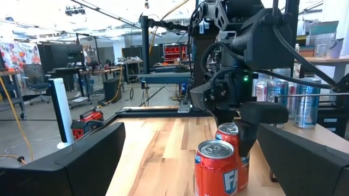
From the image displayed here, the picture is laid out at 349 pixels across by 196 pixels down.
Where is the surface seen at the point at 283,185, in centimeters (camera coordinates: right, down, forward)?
(5.3, 4.2, 8.6)

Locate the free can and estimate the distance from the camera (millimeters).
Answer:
[216,166], 241 millimeters

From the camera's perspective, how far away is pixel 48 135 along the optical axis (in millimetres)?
2697

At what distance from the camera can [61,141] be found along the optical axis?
2.454 meters

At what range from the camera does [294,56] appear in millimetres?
214

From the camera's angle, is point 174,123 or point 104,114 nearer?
point 174,123

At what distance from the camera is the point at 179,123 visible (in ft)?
2.318

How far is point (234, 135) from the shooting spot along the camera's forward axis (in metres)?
0.306

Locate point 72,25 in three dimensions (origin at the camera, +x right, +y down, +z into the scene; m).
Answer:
(-2.905, -2.103, 4.916)

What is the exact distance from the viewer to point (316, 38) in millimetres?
2388

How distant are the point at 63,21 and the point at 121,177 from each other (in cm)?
587.2

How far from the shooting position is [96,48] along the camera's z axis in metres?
4.816

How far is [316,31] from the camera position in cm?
247.1

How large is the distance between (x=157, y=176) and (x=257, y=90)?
0.412 metres

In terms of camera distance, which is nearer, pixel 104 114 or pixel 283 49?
pixel 283 49

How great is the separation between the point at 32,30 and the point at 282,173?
21.442 feet

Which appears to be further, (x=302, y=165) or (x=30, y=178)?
(x=302, y=165)

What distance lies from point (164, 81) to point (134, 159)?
0.797 meters

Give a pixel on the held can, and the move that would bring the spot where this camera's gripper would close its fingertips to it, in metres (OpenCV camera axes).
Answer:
(229,133), offset (0.084, 0.040, 0.201)
